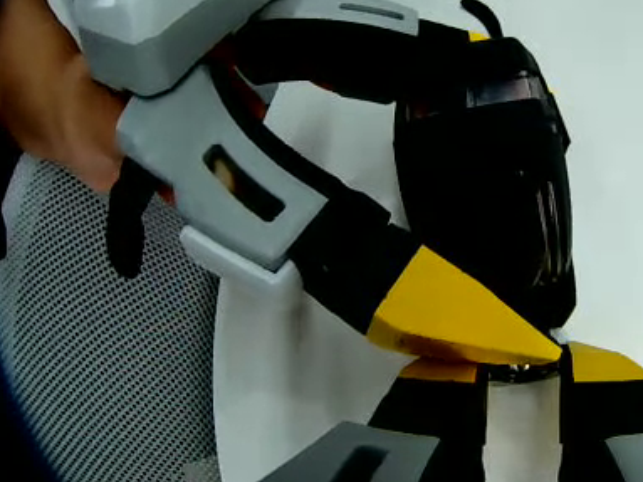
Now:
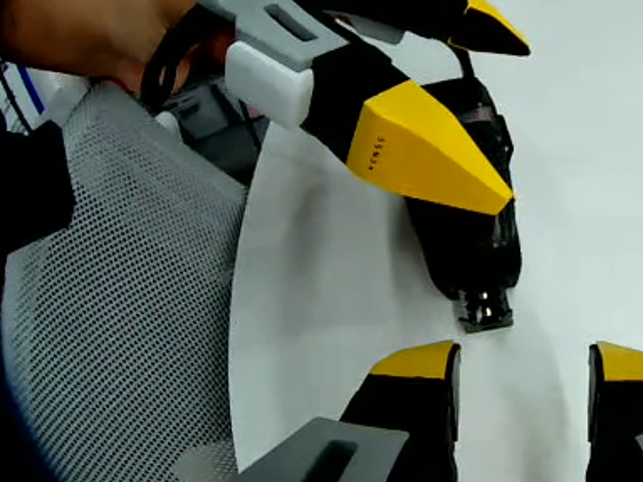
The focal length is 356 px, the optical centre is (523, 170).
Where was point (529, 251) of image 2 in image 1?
[580, 277]
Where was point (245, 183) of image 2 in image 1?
hidden
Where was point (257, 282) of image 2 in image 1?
[244, 302]
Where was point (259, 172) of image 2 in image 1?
hidden
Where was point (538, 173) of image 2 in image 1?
[588, 173]
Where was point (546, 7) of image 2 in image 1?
out of view
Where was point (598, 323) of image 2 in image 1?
out of view
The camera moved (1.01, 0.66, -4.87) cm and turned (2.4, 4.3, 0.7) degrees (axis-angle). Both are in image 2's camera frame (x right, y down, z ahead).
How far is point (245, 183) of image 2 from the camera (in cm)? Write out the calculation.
In image 1: hidden, so can't triangulate
Depth by eye ≈ 23.3 cm
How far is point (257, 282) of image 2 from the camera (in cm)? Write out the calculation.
In image 1: (244, 302)
Lens distortion: too large to triangulate
Depth by eye ≈ 17.1 cm
